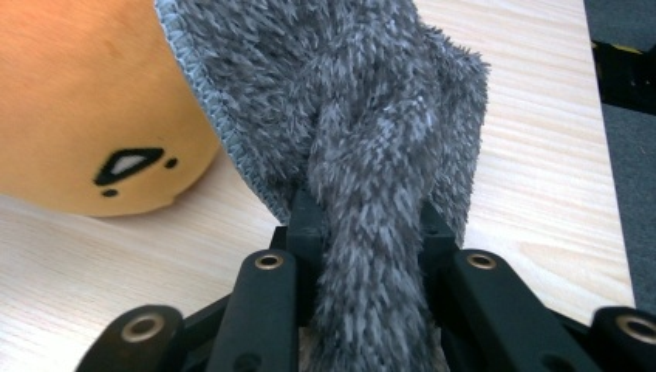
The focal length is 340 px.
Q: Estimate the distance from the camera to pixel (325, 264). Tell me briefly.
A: About 3.0 in.
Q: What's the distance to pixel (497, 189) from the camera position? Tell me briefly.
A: 7.9 in, roughly.
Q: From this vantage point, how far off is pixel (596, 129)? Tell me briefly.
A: 9.0 in from the camera.
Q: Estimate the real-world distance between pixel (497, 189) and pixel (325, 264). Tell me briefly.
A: Looks like 6.4 in.
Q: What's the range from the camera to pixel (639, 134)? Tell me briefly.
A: Depth: 42.9 in.
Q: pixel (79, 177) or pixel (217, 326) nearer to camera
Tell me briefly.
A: Looks like pixel (217, 326).
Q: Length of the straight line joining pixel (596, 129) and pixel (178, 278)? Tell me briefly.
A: Roughly 11.0 in.
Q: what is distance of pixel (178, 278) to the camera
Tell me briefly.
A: 6.5 in or so.
